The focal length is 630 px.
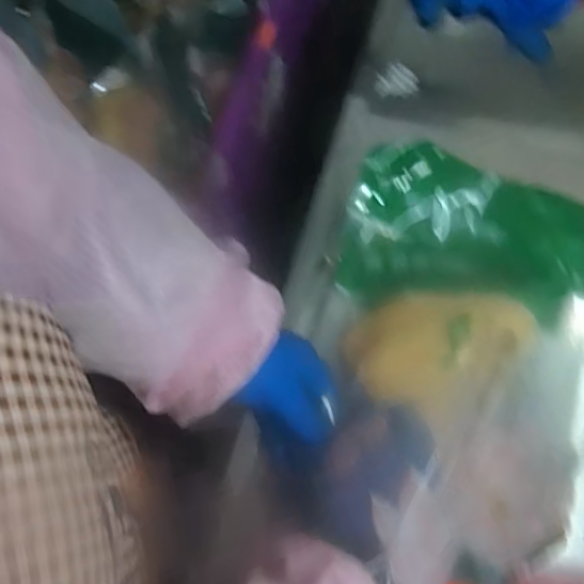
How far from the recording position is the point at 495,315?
1.432 ft

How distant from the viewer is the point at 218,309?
0.393 meters

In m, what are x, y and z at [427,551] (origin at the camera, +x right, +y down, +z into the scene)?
(0.088, 0.168, 0.405)

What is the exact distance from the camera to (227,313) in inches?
15.51

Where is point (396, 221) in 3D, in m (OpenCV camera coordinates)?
(0.087, -0.058, 0.513)

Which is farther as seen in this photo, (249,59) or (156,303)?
(249,59)

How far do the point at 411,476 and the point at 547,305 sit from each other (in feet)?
0.694

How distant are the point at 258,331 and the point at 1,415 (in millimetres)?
200

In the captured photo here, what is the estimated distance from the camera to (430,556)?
0.403 m

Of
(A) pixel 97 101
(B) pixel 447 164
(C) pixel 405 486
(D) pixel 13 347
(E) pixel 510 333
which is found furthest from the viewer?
(A) pixel 97 101

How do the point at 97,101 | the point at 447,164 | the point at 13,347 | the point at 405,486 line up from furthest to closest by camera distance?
the point at 97,101 > the point at 447,164 > the point at 405,486 > the point at 13,347

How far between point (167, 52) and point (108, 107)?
88 mm

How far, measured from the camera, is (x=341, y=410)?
0.457 metres

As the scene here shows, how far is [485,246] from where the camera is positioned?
1.705ft

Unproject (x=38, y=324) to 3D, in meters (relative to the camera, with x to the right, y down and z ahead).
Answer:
(-0.101, 0.013, 0.258)

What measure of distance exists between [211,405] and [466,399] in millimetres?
170

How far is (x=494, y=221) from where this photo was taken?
52.2 cm

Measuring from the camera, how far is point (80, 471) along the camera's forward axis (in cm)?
25.0

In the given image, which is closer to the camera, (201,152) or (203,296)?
(203,296)

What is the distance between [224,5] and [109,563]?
1.772 ft

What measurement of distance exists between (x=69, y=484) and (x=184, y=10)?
569 mm

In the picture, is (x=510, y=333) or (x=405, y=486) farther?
(x=510, y=333)

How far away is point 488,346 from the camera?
42.7 cm
